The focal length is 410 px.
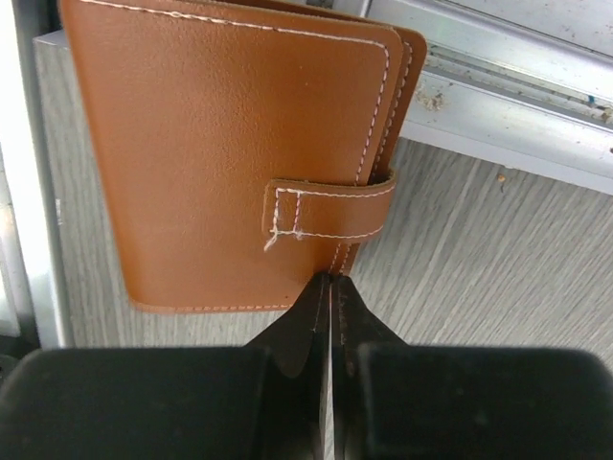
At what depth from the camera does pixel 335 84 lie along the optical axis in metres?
0.099

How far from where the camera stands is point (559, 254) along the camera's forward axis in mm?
148

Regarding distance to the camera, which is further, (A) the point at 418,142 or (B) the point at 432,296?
(B) the point at 432,296

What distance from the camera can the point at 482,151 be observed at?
13.1 cm

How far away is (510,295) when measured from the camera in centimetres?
16.1

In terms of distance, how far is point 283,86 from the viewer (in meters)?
0.099

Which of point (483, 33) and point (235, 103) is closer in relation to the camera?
point (235, 103)

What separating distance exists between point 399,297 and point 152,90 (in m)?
0.116

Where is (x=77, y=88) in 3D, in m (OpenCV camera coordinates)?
(-0.068, -0.042, 0.127)

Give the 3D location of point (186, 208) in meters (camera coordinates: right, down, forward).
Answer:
(-0.033, -0.006, 0.118)

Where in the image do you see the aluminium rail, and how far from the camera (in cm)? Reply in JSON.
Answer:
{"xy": [561, 125], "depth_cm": 13.8}

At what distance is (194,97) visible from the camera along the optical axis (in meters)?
0.101

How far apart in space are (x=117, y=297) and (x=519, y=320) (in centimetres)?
16.9

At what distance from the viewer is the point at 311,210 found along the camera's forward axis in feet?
0.381

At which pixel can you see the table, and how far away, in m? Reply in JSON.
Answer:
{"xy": [523, 268], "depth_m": 0.153}

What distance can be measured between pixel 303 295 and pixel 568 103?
0.113 m

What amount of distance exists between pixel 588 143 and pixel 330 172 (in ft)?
0.327

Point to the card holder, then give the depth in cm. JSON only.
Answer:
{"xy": [226, 144], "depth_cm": 10.8}

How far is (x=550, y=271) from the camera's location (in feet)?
0.501
